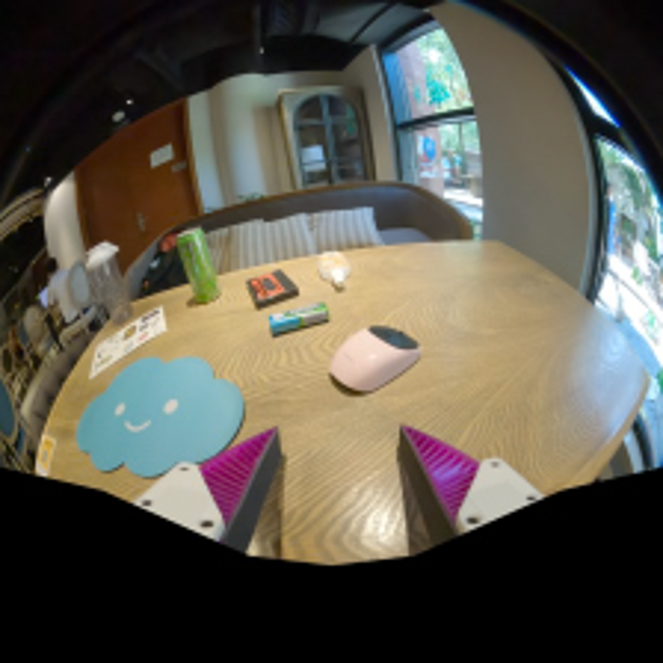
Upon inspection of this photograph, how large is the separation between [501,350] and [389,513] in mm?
234

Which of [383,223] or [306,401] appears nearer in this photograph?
[306,401]

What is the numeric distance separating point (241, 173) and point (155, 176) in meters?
1.14

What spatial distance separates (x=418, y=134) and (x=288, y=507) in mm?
2446

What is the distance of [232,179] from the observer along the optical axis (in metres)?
2.30

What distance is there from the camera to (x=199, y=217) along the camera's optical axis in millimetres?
1417

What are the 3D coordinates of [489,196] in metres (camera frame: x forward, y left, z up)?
(1.008, -0.811, 0.688)

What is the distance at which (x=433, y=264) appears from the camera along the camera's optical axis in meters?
0.50

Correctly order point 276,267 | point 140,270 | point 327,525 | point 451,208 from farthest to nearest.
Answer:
point 140,270, point 451,208, point 276,267, point 327,525

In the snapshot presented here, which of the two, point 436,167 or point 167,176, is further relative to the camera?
point 167,176

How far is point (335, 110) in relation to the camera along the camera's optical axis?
1.94 metres

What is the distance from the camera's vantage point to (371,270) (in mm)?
502

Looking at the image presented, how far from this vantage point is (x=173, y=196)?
2294 mm

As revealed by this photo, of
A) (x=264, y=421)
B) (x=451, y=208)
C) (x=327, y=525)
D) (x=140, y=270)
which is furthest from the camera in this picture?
(x=140, y=270)

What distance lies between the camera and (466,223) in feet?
3.22

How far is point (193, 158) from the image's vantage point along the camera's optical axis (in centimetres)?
208.7

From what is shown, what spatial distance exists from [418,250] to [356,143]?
246.7 centimetres

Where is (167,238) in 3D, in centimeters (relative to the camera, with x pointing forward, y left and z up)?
(136.6, 108.2, 60.8)

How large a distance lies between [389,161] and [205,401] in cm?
249.0

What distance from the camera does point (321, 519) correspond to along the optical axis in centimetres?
15.5

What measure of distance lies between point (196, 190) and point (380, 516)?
123.65 inches

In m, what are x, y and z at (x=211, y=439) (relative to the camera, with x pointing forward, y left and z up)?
(0.220, 0.119, -0.107)

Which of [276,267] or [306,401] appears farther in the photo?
[276,267]
